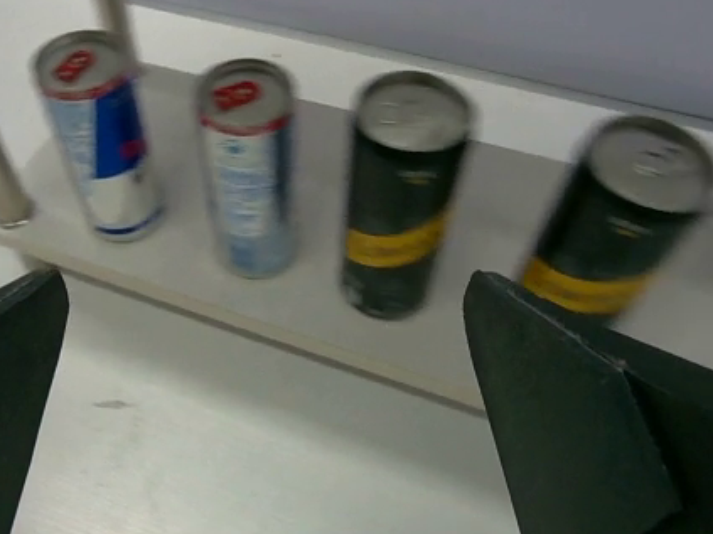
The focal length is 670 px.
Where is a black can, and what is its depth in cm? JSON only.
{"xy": [644, 177], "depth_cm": 26.7}
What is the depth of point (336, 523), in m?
0.373
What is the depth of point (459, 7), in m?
0.622
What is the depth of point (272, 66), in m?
0.340
